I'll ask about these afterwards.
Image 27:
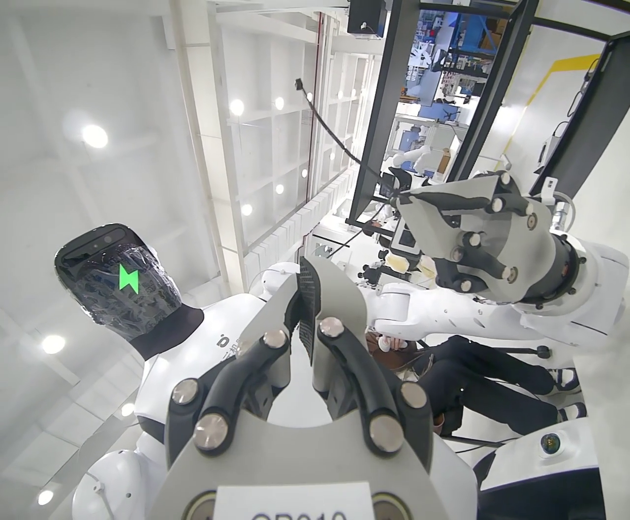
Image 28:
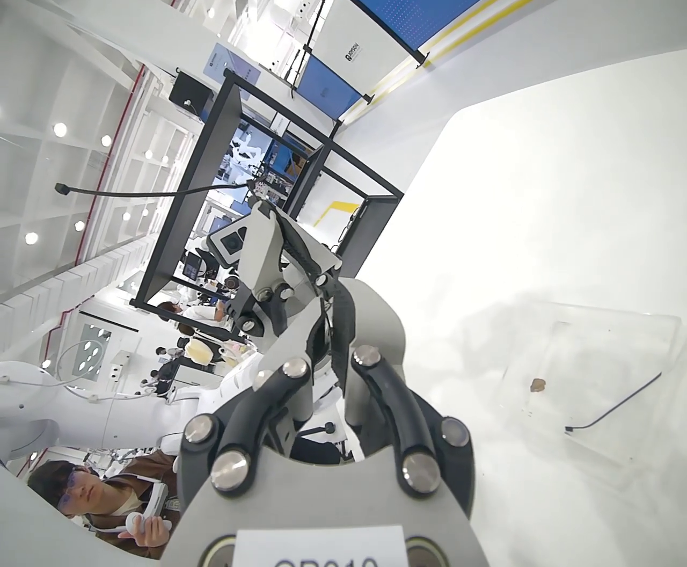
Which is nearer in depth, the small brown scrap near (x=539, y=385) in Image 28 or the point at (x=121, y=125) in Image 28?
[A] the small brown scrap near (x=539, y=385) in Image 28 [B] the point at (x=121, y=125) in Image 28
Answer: A
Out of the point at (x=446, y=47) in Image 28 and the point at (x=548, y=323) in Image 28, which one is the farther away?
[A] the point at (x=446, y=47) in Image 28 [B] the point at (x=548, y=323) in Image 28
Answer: A
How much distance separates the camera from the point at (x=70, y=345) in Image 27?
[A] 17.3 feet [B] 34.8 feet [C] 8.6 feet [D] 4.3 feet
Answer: C
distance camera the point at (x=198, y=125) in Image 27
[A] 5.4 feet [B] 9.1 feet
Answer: B
